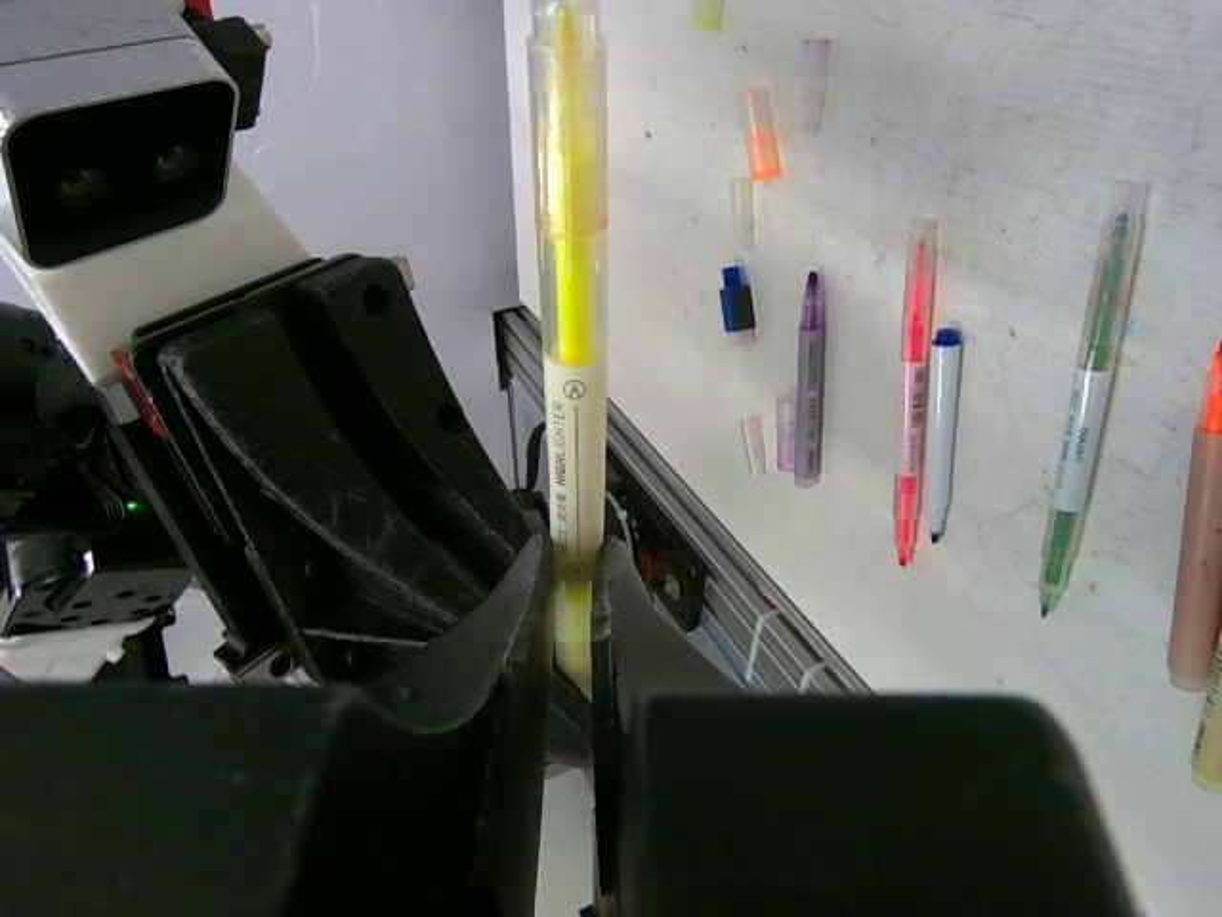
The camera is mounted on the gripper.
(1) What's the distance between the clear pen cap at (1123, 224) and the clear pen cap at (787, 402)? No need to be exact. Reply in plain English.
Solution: Straight line: 18 cm.
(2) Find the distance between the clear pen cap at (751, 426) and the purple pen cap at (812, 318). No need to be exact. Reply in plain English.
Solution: ~9 cm
